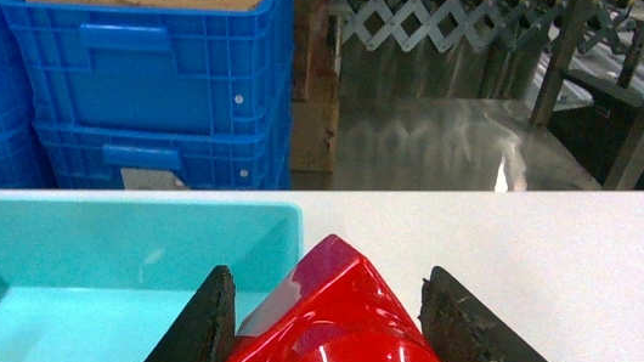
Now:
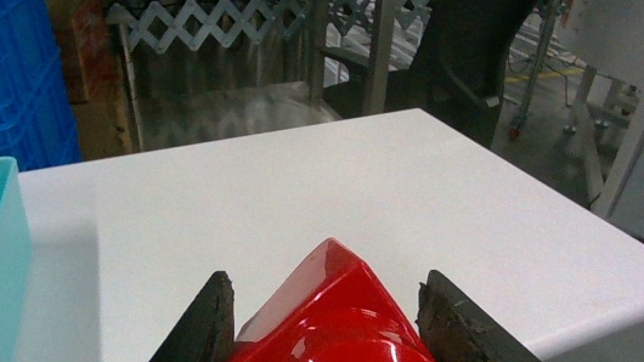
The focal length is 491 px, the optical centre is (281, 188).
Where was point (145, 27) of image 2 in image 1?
[361, 21]
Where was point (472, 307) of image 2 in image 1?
on the gripper
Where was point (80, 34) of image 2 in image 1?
[313, 29]
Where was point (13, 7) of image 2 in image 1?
[277, 6]
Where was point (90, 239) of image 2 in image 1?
hidden
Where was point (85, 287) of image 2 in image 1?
out of view
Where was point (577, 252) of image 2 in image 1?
out of view
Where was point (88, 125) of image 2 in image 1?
[299, 125]
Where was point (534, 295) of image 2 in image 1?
out of view
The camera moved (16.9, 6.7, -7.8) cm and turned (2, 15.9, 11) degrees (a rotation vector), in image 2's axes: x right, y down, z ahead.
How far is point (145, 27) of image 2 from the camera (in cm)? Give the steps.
Same point in image 1: (361, 21)
Lens distortion: small
With the camera's turn undone = (361, 21) rotated by (-2, -15.9, -11) degrees = (193, 41)
Disparity in x = 193 - 145 = 48 px
Pixels from centre = 193 - 281 = -88 px
Depth = (focal length · move right - pixels from centre · move ahead) / disparity = (491 · 16.9 - (-88) · (-7.8)) / 48 = (8297.9 - 686.4) / 48 = 7611.5 / 48 = 158.6 cm
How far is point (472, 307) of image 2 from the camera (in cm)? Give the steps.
Same point in image 1: it moves with the camera, so can't triangulate
Estimated depth ≈ 8.4 cm
